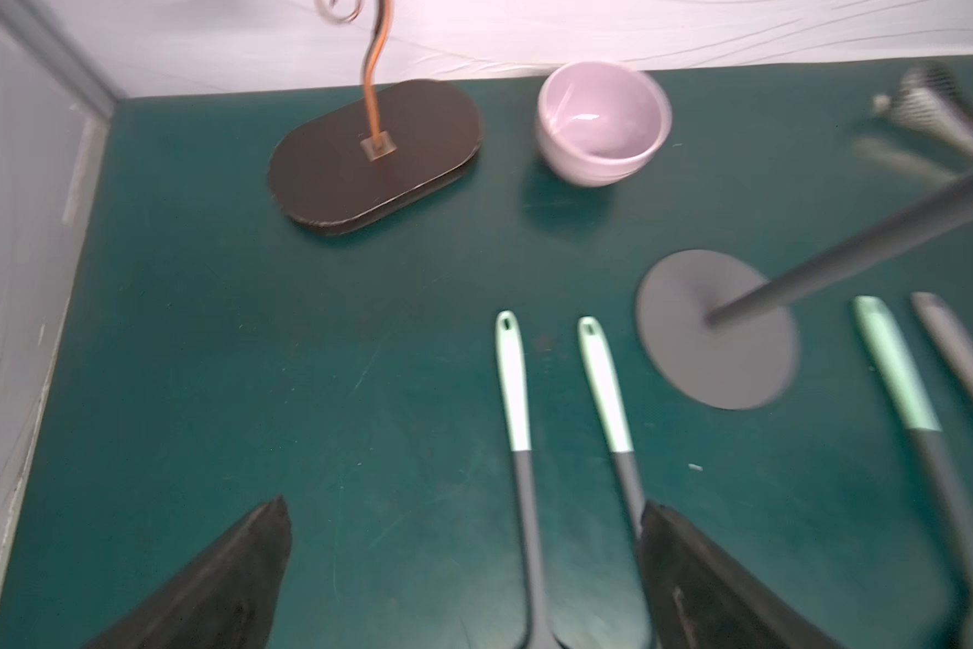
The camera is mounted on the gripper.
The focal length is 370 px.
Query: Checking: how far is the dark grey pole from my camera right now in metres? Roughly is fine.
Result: About 0.20 meters from the camera.
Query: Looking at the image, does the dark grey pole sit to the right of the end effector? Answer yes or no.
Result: yes
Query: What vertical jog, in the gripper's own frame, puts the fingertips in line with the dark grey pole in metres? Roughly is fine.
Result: That's 0.03 meters up, gripper frame.
